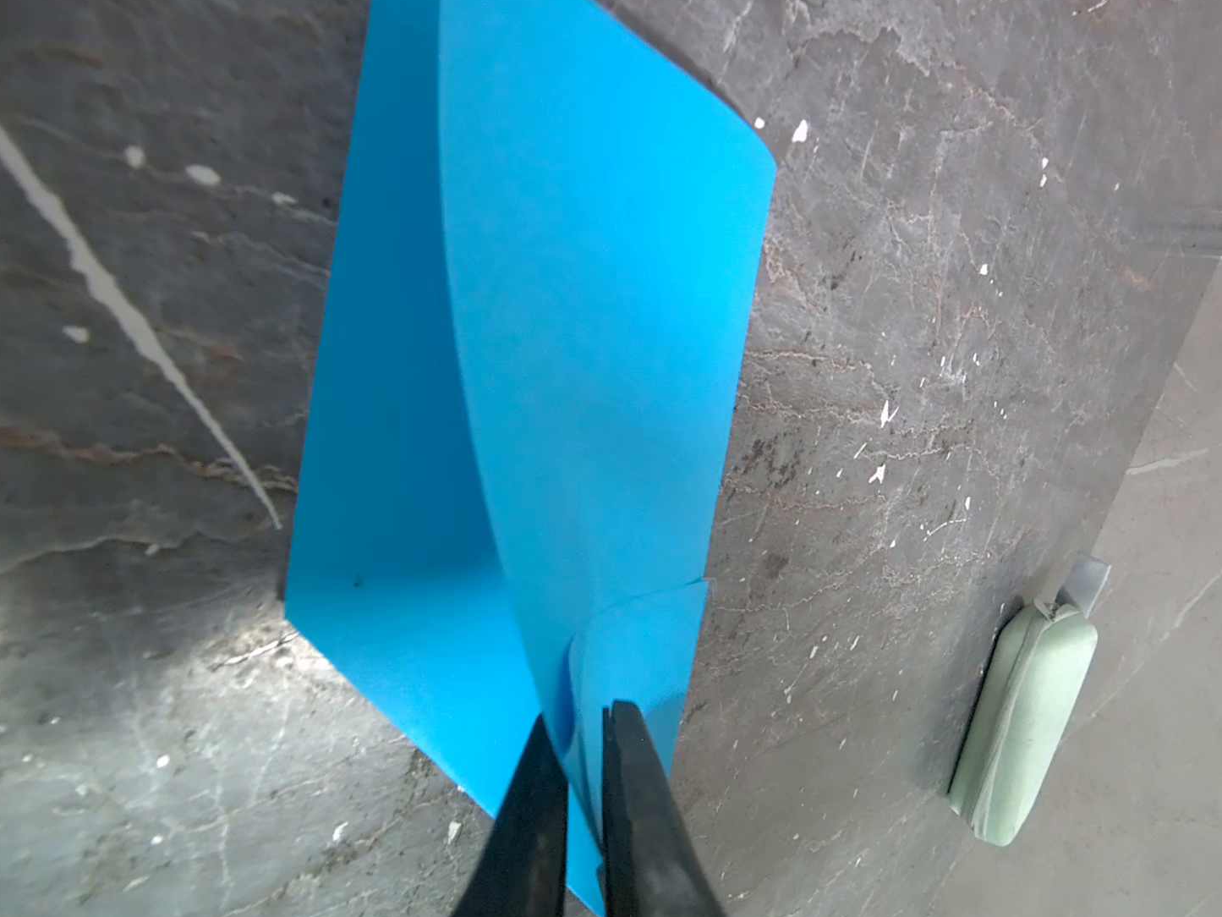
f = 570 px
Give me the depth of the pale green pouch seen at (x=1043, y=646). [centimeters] 39.1 cm
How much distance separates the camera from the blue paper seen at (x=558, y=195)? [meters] 0.104 m
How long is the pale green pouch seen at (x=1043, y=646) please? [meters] 0.179 m
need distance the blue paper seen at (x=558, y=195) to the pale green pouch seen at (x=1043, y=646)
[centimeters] 46.9 cm
